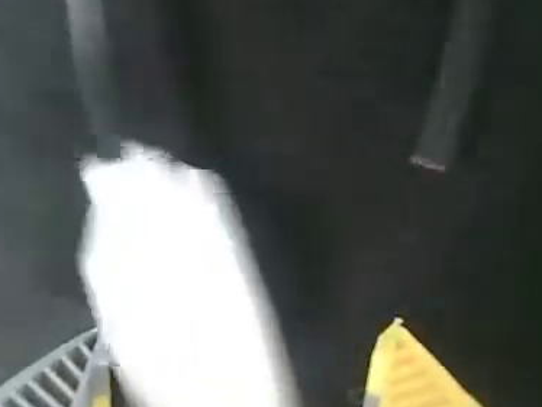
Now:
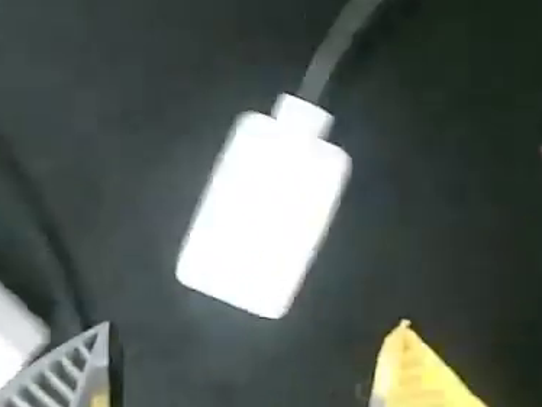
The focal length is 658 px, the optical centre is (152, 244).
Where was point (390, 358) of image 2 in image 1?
on the gripper
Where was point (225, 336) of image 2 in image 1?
hidden
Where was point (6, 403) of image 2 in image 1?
on the gripper
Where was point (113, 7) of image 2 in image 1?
out of view
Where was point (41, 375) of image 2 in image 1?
on the gripper
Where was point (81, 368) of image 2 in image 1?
on the gripper
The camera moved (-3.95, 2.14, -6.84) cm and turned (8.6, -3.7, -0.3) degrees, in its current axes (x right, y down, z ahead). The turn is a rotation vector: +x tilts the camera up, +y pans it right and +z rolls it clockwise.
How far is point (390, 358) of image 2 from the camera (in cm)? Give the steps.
Match in image 1: it moves with the camera, so can't triangulate
Depth by eye ≈ 11.3 cm
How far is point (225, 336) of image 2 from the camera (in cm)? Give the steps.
Match in image 1: hidden, so can't triangulate
Depth by eye ≈ 19.6 cm
